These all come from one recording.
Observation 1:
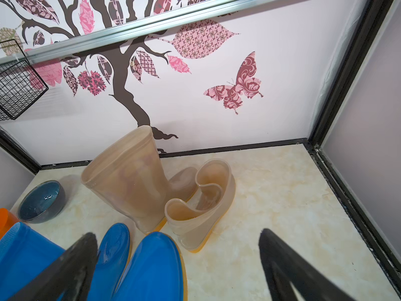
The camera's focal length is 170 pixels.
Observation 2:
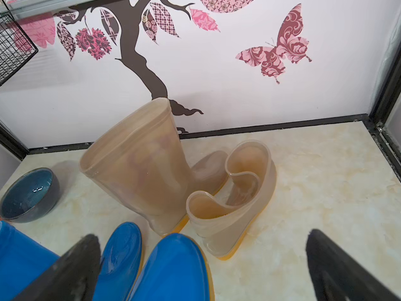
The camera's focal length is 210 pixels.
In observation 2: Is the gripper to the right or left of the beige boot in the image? right
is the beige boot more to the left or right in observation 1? left
